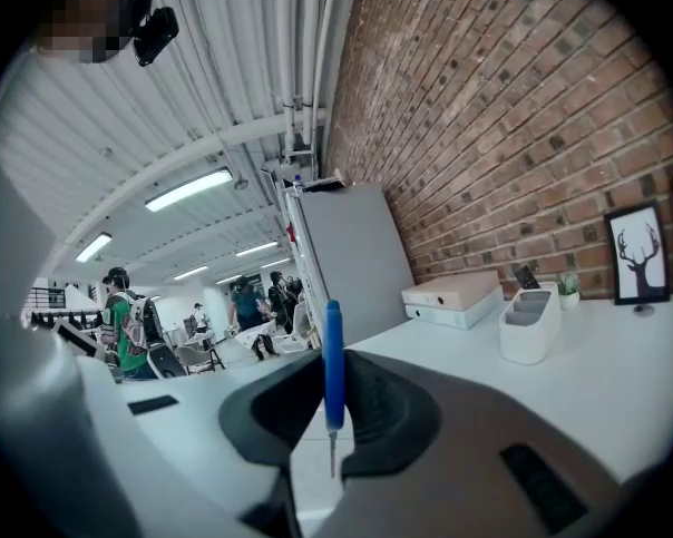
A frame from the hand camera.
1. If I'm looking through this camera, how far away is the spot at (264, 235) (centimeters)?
The depth is 367.6 cm.
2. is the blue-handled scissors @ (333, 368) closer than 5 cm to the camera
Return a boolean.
false
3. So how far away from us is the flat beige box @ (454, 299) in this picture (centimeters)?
Its depth is about 44.2 cm.
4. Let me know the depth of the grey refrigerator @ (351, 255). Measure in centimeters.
Close to 85.9 cm.
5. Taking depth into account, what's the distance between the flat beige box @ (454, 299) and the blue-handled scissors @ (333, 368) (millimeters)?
About 499 mm, straight-line.
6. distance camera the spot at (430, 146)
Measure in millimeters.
It's roughly 573 mm from the lens.
